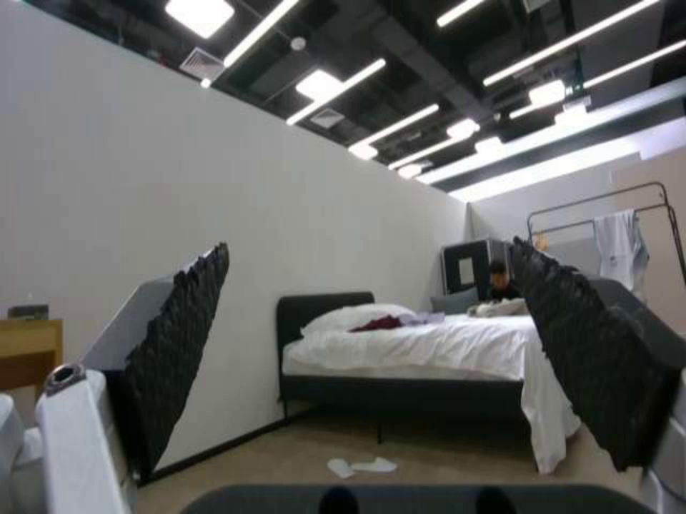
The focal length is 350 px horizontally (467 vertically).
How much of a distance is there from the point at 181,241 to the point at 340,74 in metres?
4.249

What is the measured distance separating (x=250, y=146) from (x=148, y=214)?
3.155 feet

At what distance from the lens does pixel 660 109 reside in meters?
5.873

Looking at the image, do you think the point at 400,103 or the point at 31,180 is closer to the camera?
the point at 31,180

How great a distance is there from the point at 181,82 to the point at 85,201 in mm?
943

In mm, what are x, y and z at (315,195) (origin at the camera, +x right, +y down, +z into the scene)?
(-282, -461, 3432)

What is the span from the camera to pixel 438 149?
26.705 ft

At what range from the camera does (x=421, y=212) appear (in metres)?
5.160

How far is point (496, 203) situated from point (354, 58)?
3137mm

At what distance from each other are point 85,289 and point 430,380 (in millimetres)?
1985

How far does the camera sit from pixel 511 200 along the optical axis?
19.915ft

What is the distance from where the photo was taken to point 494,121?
7.090m

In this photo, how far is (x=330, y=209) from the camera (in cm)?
357.5

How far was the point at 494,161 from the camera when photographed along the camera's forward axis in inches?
303.33

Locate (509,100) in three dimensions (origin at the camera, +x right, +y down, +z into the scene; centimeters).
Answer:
(318.9, -228.5, 670.8)

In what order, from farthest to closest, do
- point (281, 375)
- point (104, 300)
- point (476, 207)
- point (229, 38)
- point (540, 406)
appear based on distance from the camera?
1. point (476, 207)
2. point (229, 38)
3. point (281, 375)
4. point (104, 300)
5. point (540, 406)

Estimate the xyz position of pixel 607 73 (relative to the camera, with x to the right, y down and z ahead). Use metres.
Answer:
(4.717, -2.471, 6.201)

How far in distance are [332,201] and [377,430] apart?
6.076ft

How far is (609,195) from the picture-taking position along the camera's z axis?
4.881 meters

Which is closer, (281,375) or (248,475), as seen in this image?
(248,475)

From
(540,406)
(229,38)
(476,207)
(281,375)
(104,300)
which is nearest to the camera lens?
(540,406)

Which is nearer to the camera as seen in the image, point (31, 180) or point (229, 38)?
point (31, 180)

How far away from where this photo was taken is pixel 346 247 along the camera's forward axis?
3.724m
